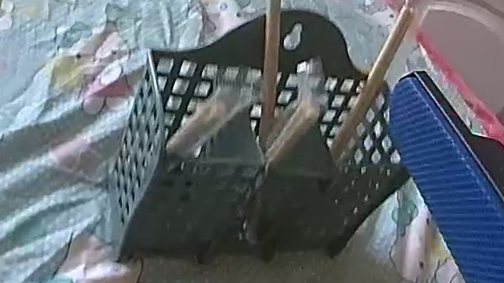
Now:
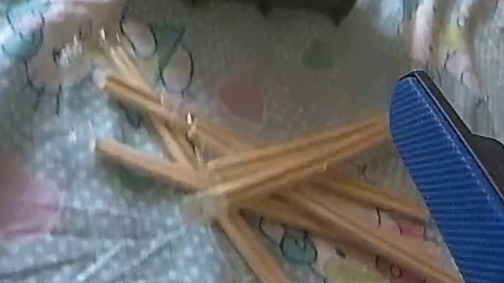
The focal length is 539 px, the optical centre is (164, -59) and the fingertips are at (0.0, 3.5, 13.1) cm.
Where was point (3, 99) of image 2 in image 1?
out of view
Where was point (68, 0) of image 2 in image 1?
[88, 279]
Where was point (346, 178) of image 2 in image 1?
out of view
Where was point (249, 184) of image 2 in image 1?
out of view
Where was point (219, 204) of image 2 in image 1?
out of view
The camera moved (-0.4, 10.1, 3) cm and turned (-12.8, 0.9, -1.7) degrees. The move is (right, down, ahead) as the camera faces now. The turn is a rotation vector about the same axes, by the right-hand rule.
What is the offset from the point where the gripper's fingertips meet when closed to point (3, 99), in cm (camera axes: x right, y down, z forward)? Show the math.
In image 1: out of view, so can't triangulate
Depth by eye ≈ 21.2 cm
Right of the camera ≈ -6.8 cm
Down from the camera ≈ 6.7 cm
Offset = (right, down, depth) - fingertips = (-6.8, 6.7, 21.2) - (0.0, 3.5, 13.1) = (-6.8, 3.2, 8.1) cm
Between the fingers? no
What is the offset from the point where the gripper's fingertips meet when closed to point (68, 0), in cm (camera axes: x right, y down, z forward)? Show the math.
In image 1: (88, 279)
Lens distortion: too large to triangulate
Depth by eye ≈ 27.2 cm
Right of the camera = (x - centre x) · depth / focal length = (68 - 164) · 27.2 / 539 = -4.8 cm
Down from the camera = (y - centre y) · depth / focal length = (0 - (-59)) · 27.2 / 539 = 3.0 cm
Offset = (right, down, depth) - fingertips = (-4.8, 3.0, 27.2) - (0.0, 3.5, 13.1) = (-4.8, -0.5, 14.1) cm
Between the fingers? no
